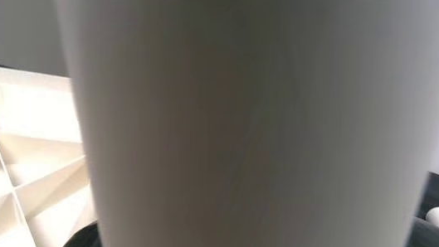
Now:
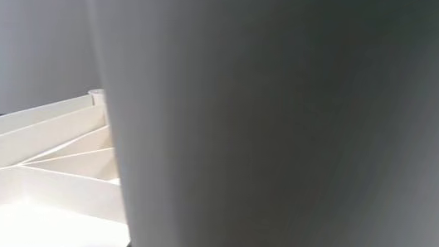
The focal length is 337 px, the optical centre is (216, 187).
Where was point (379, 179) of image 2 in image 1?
out of view
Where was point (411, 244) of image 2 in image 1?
out of view
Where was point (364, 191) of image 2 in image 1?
out of view
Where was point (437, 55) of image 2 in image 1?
out of view
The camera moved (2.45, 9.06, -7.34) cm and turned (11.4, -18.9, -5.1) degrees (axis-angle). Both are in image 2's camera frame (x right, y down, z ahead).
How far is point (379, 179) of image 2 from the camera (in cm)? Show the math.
Match in image 1: out of view, so can't triangulate
Estimated depth ~ 4.7 cm
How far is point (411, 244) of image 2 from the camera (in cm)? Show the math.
Match in image 1: out of view, so can't triangulate
Estimated depth ~ 5.2 cm
